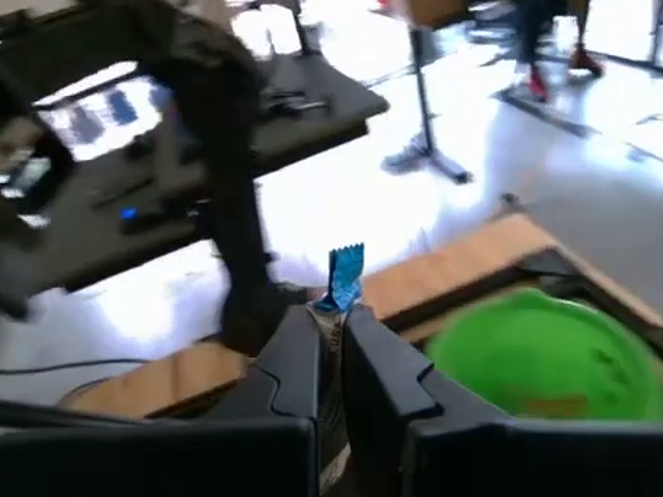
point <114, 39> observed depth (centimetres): 30
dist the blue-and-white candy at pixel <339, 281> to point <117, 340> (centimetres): 223
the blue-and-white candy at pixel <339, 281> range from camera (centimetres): 10
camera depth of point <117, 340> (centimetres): 206
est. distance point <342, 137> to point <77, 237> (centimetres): 60
